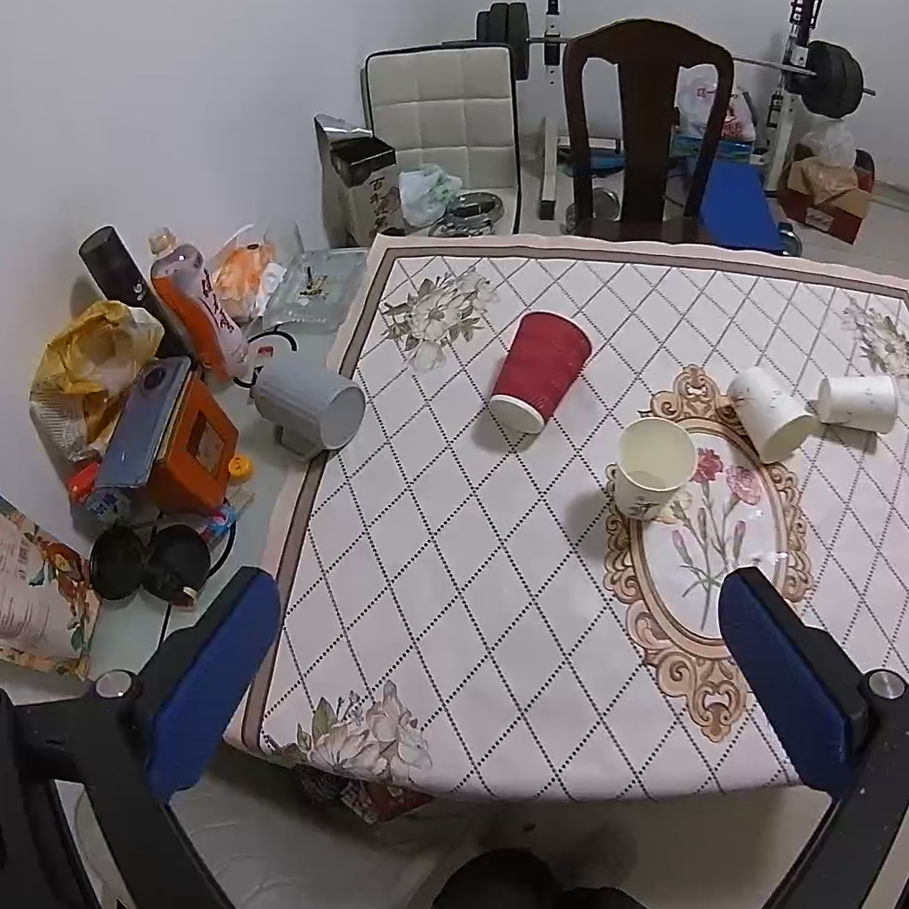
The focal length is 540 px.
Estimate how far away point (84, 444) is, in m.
0.449
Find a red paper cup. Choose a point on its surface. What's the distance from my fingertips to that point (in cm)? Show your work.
Where the fingertips would meet: at (494, 552), depth: about 13.1 cm
Red paper cup: at (541, 381), depth: about 52.0 cm
Ahead = object depth - fingertip depth = 52.0 - 13.1 = 38.9 cm
Right of the fingertips: about 4.5 cm
Down from the fingertips: about -6.5 cm
Distance = sqrt(ahead^2 + right^2 + down^2) = sqrt(38.9^2 + 4.5^2 + (-6.5)^2) = 39.7 cm
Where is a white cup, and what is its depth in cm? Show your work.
Location: (656, 467)
Opposite edges: (616, 462), (689, 477)
Size in the image = sqrt((689 - 616)^2 + (477 - 462)^2) = 75 px
True size: about 6.4 cm
Depth = focal length * true size / size in the image = 540 * 6.4 / 75 = 46.1 cm
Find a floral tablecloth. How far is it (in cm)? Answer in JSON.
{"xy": [475, 608], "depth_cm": 45.1}
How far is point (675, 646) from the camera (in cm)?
41.5
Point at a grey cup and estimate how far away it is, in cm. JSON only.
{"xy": [310, 407], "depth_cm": 50.4}
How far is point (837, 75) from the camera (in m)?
1.357
